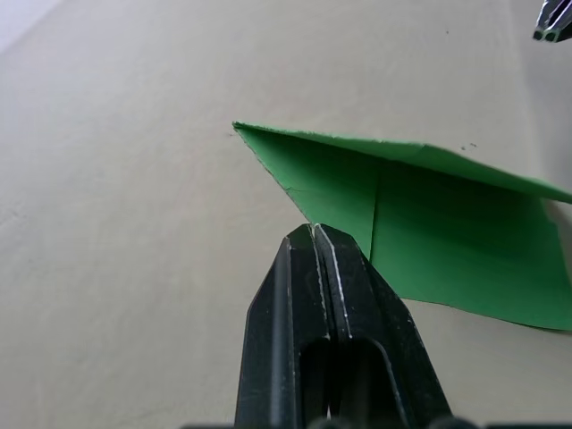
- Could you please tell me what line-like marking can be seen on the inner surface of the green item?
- A crease line
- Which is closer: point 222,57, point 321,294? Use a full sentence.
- Of point 222,57 and point 321,294, the shallower in depth is point 321,294.
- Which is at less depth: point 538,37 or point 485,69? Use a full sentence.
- Weighing point 538,37 against point 485,69 for camera distance, the nearer is point 538,37.
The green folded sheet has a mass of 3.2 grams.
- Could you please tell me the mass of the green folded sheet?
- 3.2 grams
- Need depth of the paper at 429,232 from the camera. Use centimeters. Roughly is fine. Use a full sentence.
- Along the camera's viewing axis, the paper at 429,232 is 13 cm out.
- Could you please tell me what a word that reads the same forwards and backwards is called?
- A palindrome
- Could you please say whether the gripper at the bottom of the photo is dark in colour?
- Yes, the gripper at the bottom is black.
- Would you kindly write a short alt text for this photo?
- A black gripper points toward a folded sheet of green paper on a pale surface.
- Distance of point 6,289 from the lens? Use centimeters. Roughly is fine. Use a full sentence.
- The camera is separated from point 6,289 by 13 cm.
